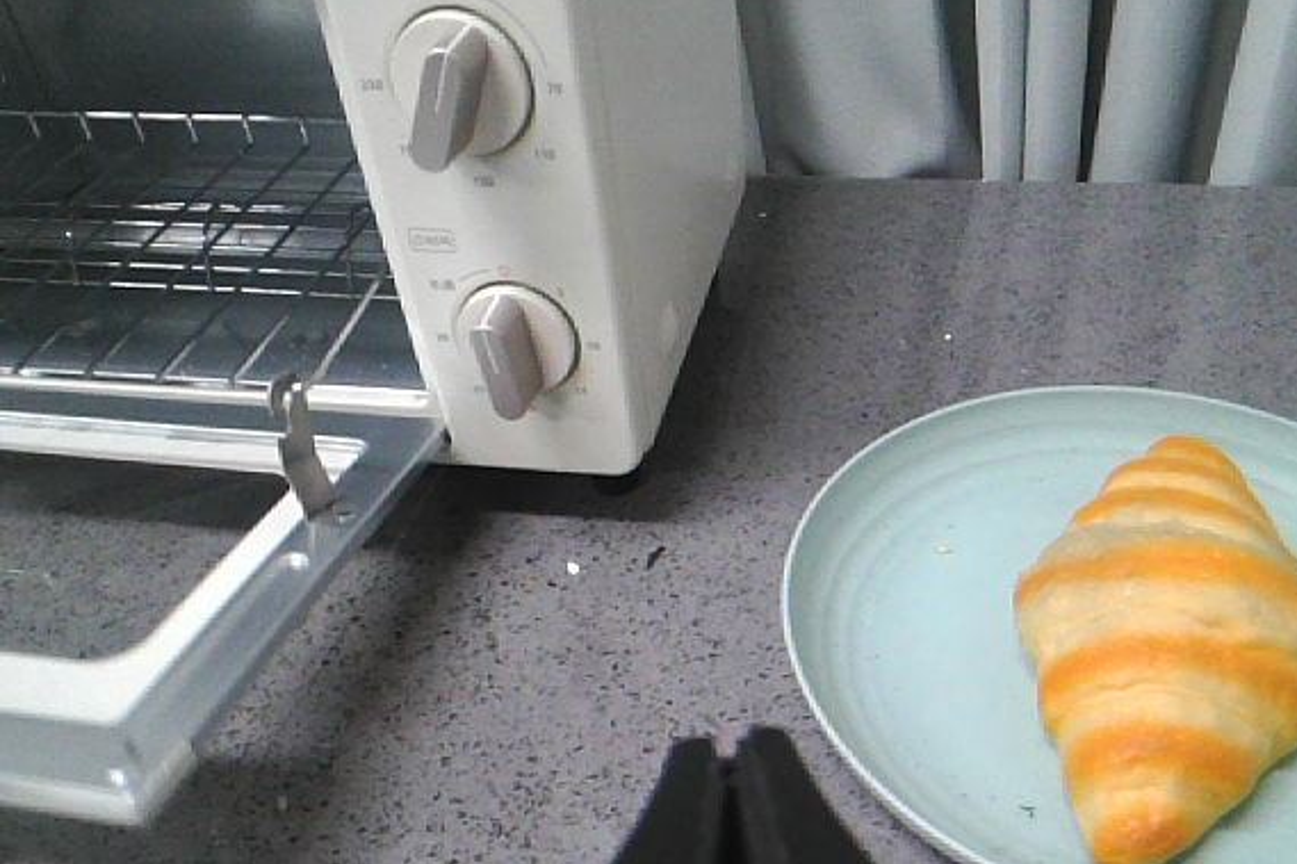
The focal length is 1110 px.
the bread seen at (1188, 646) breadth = 7.7 centimeters
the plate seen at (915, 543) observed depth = 36.2 centimeters
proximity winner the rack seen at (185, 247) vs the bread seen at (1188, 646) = the bread
